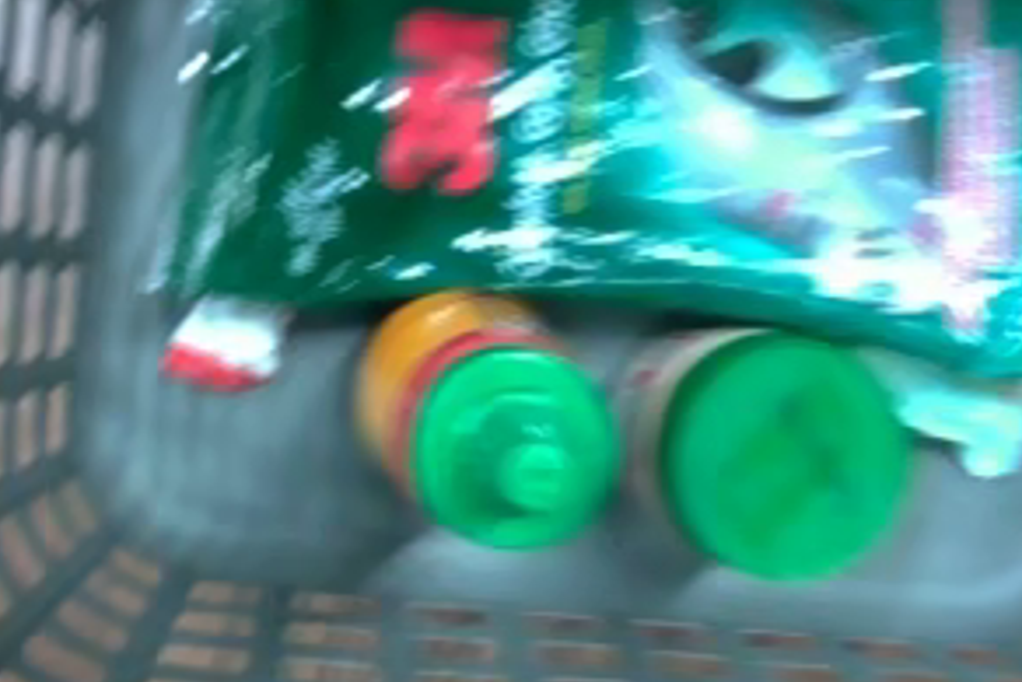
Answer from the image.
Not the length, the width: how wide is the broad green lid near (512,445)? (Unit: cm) approx. 5.1 centimetres
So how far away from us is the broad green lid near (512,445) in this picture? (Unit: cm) approx. 27.0 centimetres
